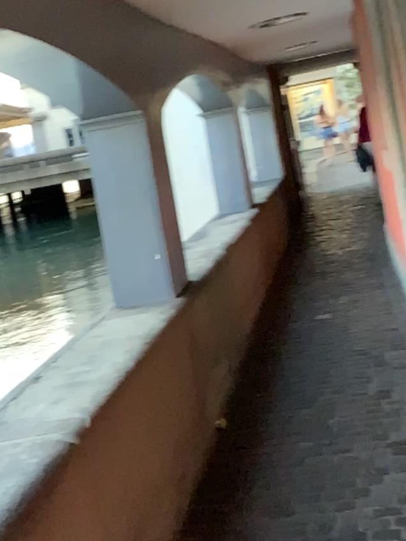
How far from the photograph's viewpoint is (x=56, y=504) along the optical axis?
2409 mm

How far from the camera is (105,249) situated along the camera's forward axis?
4.66m

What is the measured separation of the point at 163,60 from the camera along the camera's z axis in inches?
190

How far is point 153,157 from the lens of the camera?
182 inches

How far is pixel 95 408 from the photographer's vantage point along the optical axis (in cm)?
297

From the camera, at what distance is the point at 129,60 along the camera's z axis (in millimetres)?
4174

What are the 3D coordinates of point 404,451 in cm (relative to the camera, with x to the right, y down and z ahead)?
(78, 70, 403)

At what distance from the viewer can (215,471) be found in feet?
13.6

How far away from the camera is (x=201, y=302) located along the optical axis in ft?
15.7

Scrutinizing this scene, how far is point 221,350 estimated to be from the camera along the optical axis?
16.2 feet
